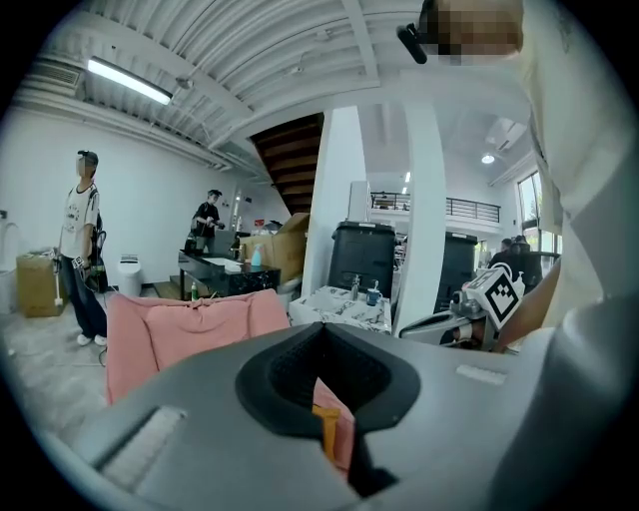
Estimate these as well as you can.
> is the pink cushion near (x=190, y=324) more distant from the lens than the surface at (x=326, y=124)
No.
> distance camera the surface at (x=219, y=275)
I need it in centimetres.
Roughly 84.6 cm.
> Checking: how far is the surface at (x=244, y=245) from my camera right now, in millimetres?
Roughly 1413 mm.
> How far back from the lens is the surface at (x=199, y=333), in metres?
Roughly 0.377 m.
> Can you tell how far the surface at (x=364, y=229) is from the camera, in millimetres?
Roughly 1220 mm.
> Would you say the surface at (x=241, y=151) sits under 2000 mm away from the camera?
No.
